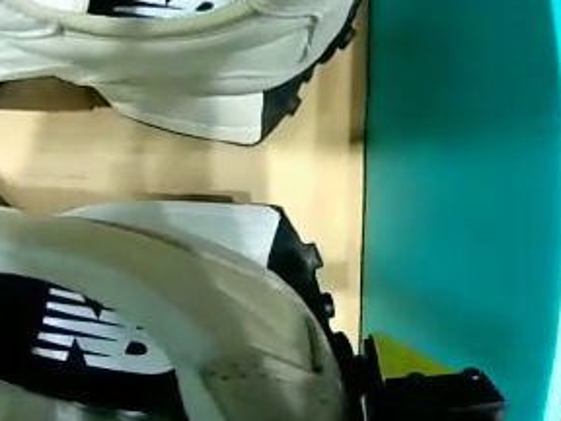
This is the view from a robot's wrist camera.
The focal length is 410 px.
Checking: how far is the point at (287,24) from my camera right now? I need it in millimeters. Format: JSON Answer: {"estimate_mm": 112}
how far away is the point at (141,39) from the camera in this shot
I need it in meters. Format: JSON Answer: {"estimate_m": 0.106}
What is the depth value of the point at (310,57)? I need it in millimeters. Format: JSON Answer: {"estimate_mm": 141}
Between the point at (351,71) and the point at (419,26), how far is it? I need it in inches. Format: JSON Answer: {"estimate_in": 2.3}
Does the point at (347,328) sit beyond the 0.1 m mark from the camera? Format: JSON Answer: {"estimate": true}
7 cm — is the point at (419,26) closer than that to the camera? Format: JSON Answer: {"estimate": false}
